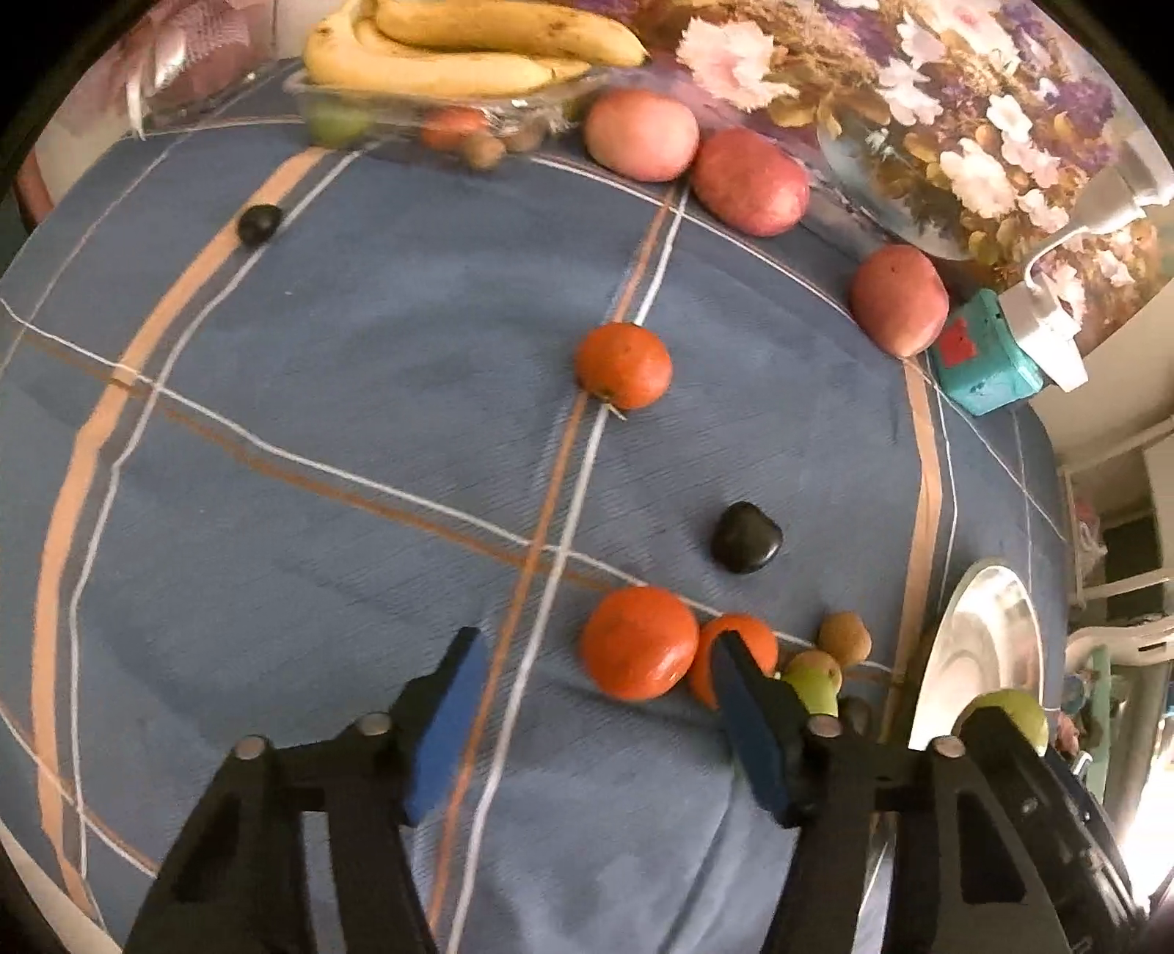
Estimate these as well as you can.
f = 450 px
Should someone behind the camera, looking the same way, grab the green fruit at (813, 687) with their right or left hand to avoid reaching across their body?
Right
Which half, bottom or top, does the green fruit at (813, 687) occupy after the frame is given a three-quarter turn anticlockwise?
Bottom
